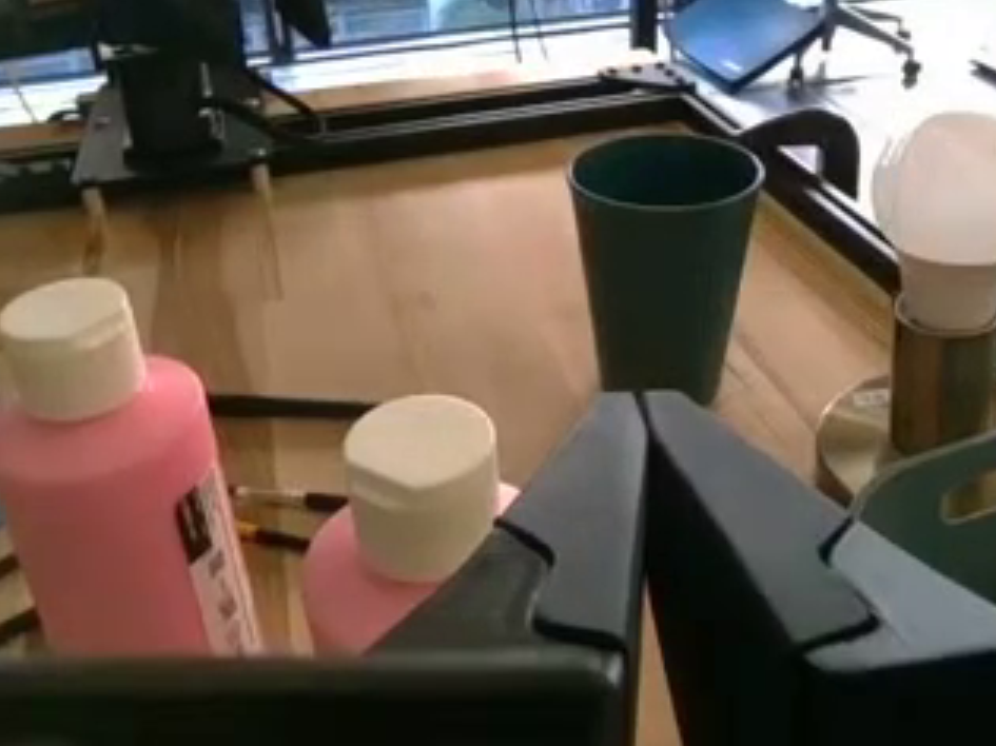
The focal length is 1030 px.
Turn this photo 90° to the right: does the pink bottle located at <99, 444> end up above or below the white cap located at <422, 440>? above
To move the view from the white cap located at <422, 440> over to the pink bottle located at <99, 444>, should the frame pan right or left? left
